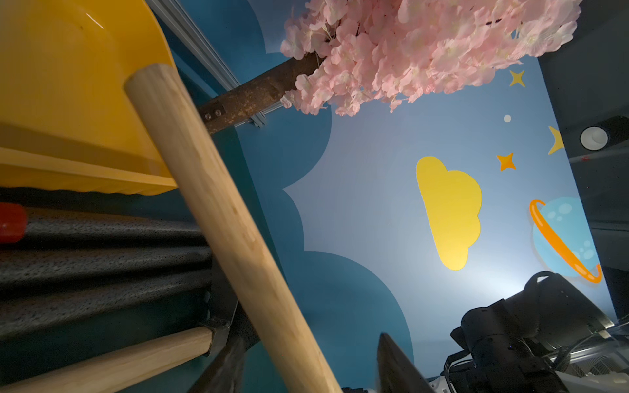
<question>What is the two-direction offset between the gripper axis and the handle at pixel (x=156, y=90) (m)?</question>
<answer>0.066 to the left, 0.090 up</answer>
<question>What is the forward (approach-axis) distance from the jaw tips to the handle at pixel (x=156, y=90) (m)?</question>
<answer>0.044</answer>
